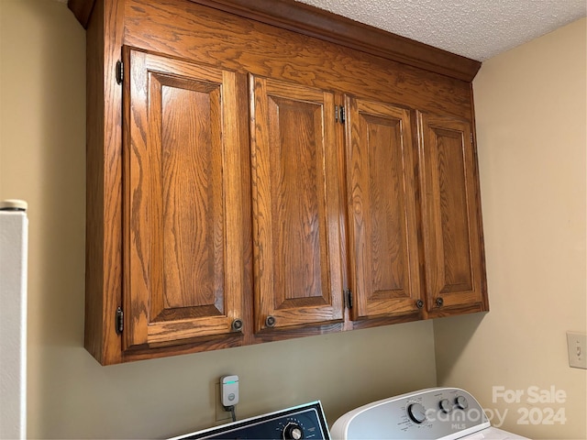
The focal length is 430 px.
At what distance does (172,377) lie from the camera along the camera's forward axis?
140 centimetres

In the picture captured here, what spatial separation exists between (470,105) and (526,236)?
0.60 m

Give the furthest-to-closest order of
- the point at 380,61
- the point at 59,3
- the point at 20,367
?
the point at 380,61
the point at 59,3
the point at 20,367

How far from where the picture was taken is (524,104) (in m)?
1.70

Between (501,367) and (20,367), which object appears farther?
(501,367)

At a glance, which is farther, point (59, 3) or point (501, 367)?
point (501, 367)

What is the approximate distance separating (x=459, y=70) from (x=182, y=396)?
64.3 inches

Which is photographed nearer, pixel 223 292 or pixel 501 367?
pixel 223 292

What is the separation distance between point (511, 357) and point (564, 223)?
1.87 ft

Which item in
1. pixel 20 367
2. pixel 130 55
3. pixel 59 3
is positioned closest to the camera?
pixel 20 367

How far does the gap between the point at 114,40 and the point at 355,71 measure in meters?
0.80

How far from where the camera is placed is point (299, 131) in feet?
4.47

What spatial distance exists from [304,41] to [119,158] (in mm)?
720

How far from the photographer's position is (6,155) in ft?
3.98

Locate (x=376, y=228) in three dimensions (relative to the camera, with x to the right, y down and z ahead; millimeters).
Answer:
(284, 30, 1490)

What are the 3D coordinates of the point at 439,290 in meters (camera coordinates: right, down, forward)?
(0.55, 0.26, 1.64)

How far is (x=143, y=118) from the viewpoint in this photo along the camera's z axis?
3.63 ft

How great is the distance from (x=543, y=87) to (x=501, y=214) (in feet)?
1.65

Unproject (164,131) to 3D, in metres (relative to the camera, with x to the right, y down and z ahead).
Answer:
(-0.34, -0.23, 1.14)

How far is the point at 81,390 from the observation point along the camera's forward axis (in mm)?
1254

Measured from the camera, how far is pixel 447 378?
1987mm

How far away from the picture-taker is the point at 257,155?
127 cm

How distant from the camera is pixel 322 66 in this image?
4.75 feet
